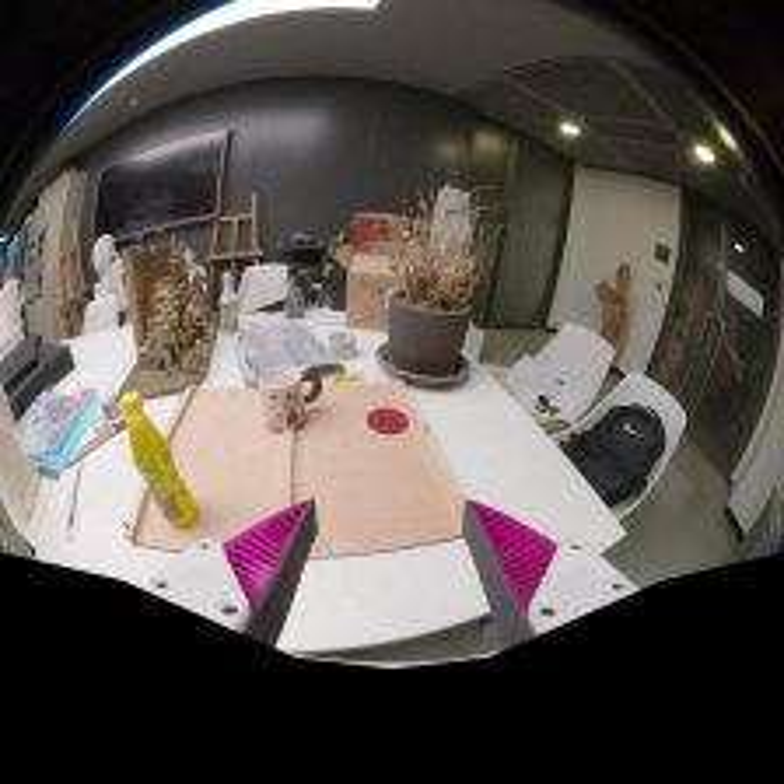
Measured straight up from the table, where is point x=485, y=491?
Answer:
0.0 centimetres
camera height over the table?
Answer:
40.9 centimetres
